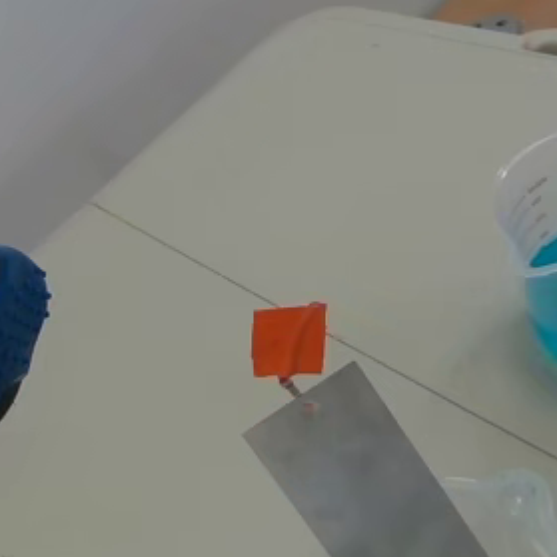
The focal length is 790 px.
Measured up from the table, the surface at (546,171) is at 66 millimetres.
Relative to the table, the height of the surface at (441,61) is 0 millimetres.
